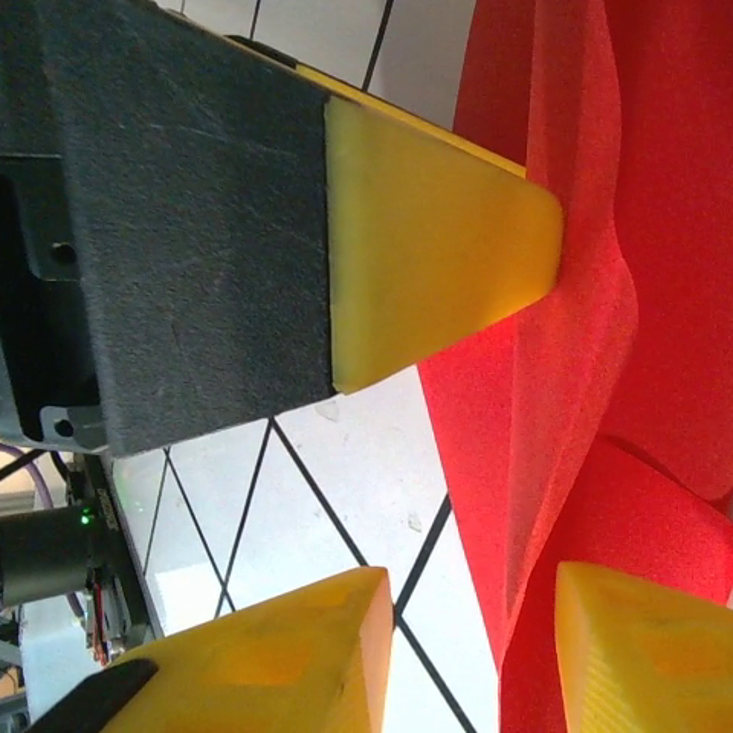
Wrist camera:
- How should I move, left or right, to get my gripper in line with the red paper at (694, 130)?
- right
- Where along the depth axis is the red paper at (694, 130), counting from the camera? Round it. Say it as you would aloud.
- four inches
